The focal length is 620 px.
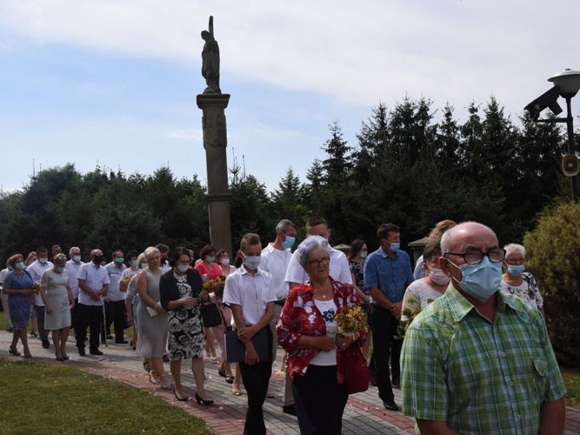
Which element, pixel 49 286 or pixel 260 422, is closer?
pixel 260 422

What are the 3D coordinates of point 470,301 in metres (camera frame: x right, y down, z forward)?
(0.83, 0.39, 2.86)

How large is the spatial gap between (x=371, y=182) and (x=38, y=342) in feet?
58.5

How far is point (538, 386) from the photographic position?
2.82 metres

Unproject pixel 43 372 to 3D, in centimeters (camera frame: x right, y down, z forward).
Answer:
(-421, 266, 1053)

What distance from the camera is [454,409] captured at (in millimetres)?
2792

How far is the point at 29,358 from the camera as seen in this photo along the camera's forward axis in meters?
12.7

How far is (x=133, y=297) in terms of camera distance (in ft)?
40.5

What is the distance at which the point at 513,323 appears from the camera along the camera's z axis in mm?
2831

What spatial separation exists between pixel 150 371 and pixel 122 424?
3094 millimetres

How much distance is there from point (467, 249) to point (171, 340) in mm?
6361

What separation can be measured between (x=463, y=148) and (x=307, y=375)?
111ft

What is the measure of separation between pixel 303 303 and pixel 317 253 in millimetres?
423

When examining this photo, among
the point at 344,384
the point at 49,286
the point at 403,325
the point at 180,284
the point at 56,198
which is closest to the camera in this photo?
the point at 344,384

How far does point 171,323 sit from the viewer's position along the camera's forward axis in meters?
8.61

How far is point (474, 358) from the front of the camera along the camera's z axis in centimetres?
273

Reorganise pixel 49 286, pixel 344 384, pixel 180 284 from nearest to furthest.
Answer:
pixel 344 384 → pixel 180 284 → pixel 49 286

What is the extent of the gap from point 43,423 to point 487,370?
6135 mm

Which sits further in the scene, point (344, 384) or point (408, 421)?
point (408, 421)

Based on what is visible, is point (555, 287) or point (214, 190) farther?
point (214, 190)

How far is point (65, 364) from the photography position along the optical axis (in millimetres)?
11980

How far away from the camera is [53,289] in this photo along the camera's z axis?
1259cm

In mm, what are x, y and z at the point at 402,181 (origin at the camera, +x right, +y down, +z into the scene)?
(4888, -1573, 27014)
